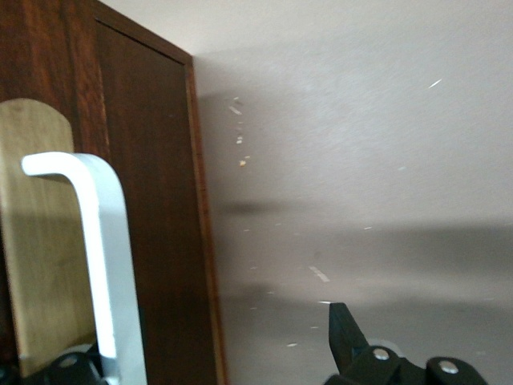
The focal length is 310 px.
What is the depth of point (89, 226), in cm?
10.5
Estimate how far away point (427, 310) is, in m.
0.208
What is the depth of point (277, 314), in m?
0.250
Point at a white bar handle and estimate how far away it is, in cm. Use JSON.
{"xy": [91, 176], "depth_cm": 10.7}
